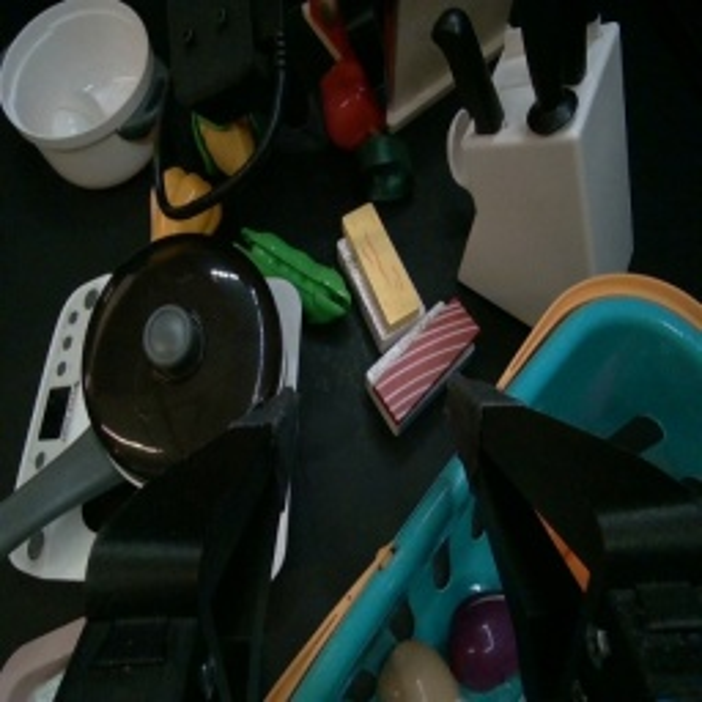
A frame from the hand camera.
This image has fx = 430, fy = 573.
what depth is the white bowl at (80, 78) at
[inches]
Approx. 14.9 inches
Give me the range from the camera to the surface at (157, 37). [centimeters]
Approx. 43.2 centimeters
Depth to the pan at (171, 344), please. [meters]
Approx. 0.229 meters
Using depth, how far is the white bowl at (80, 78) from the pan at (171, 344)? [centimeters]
Approx. 27.3 centimeters
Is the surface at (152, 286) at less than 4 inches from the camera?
No
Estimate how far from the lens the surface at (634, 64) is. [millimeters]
Approx. 404 millimeters
